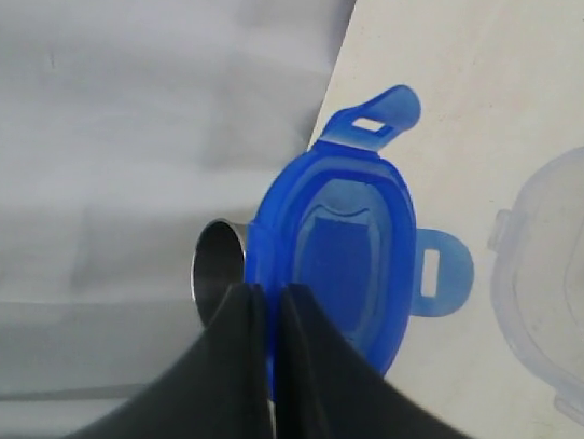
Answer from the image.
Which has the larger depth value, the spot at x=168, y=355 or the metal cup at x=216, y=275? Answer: That's the spot at x=168, y=355.
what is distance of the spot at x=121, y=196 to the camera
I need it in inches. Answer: The spot at x=121, y=196 sits about 18.9 inches away.
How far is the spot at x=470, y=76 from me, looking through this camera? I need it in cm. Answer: Somewhere near 40.2 centimetres.
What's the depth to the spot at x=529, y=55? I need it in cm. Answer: 36.3 centimetres.
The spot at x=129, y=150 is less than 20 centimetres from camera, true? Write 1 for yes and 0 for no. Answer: 0
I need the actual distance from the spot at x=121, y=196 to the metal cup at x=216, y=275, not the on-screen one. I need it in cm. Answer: About 11.9 centimetres, straight-line.
